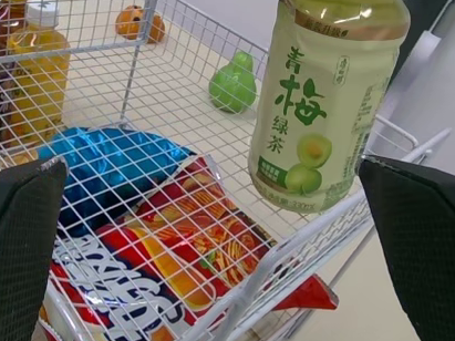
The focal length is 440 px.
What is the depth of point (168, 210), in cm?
32.2
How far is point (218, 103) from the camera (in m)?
0.64
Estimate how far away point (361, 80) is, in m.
0.19
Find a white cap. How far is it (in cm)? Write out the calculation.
Location: (41, 13)
Edges: (27, 14), (57, 14)
Apparent span = 57 - 27 = 30 px
Real span ≈ 2.8 cm
Depth = focal length · real span / apparent span = 440 · 2.8 / 30 = 41.1 cm
